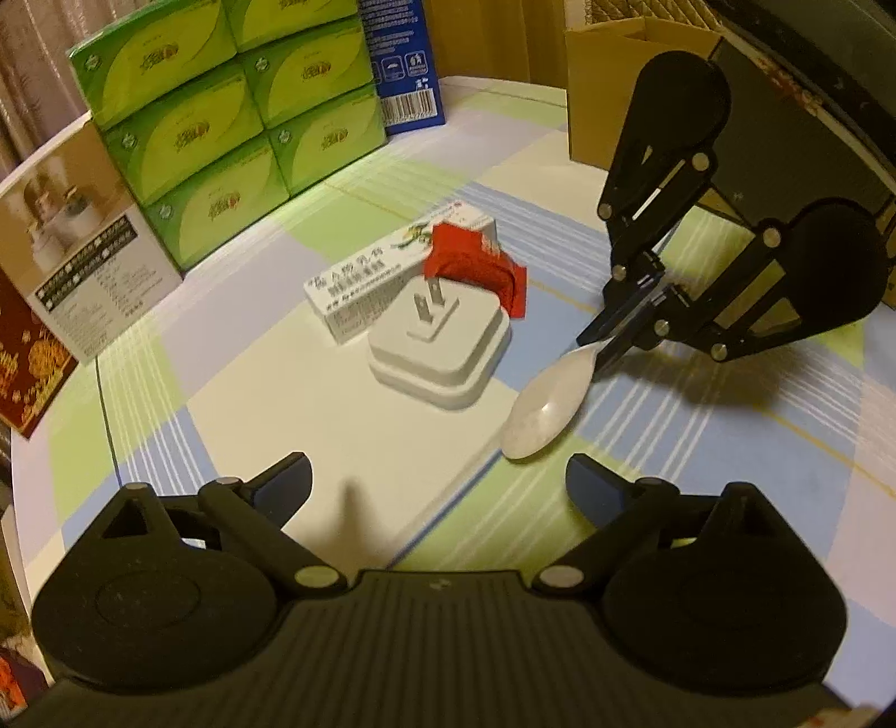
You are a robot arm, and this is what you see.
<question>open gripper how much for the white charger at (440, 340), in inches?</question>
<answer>2.5in.</answer>
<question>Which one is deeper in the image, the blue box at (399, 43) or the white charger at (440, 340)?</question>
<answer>The blue box.</answer>
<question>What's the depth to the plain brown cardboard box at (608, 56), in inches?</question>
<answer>9.4in.</answer>
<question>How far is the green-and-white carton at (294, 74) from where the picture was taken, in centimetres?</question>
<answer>29.7cm.</answer>
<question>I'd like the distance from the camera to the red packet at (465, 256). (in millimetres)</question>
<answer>224mm.</answer>
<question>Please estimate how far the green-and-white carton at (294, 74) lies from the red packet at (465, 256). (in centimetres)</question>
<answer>25.7cm.</answer>
